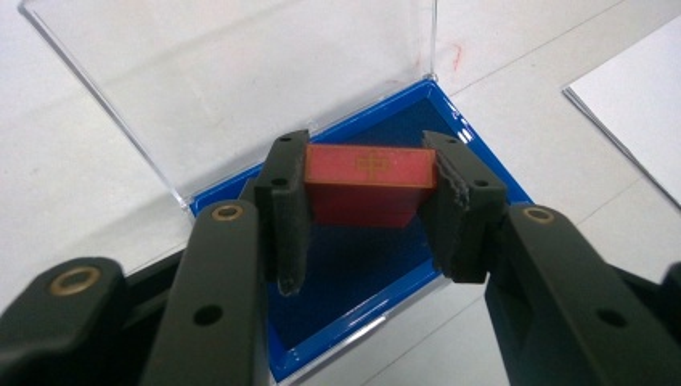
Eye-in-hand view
Kindly provide the distance between the surface at [220, 119] and the surface at [230, 139]. roughly 1.3 cm
Kindly provide the distance between the surface at [105, 57] and the surface at [228, 124]. roughly 8.4 cm
Kindly provide the distance between the surface at [214, 114] and the surface at [381, 161]. roughly 11.8 cm
What's the additional depth of the surface at [228, 124] compared with the surface at [381, 161]? roughly 8.1 cm
